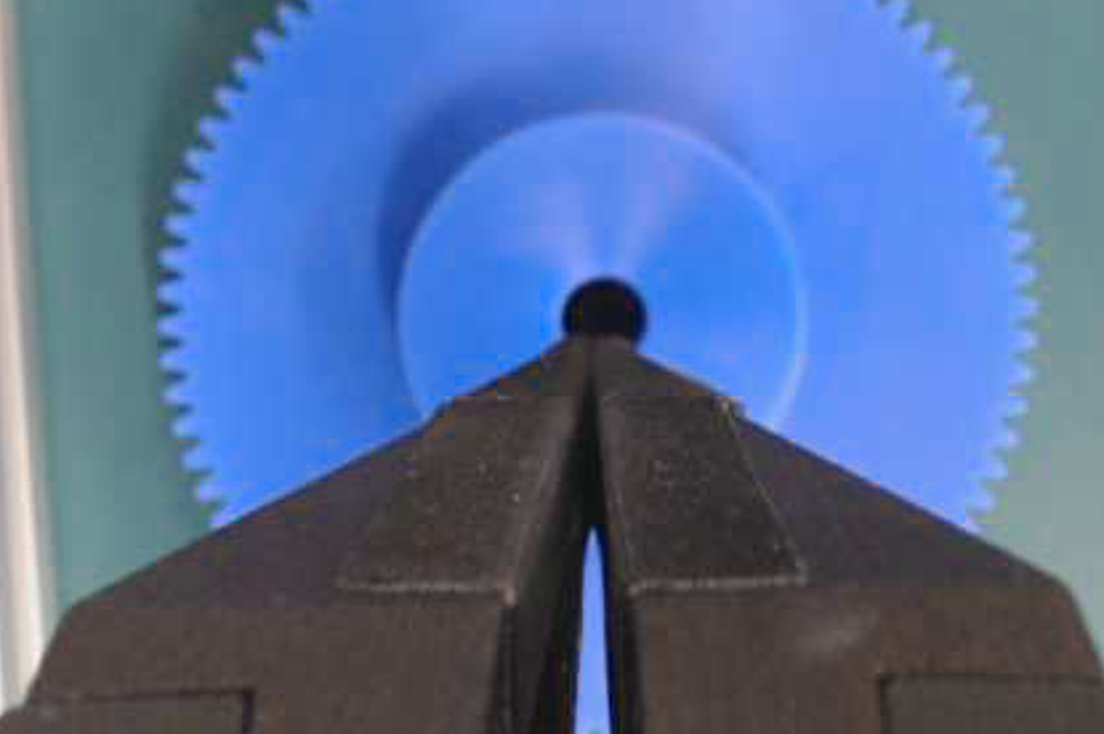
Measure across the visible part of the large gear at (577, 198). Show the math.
Actual size ≈ 12.3 cm
Opposite edges: (177, 197), (1017, 200)
Size in pixels = √((1017 − 177)² + (200 − 197)²) = 840 px
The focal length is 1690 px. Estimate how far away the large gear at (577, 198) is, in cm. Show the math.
Depth = focal length × actual size ÷ size in pixels = 1690 × 12.3 ÷ 840 = 24.7 cm
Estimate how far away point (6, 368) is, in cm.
24.4
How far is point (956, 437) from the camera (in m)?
0.249
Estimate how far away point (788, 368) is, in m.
0.240
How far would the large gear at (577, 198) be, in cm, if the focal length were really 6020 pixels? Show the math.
Depth = focal length × actual size ÷ size in pixels = 6020 × 12.3 ÷ 840 = 88.2 cm
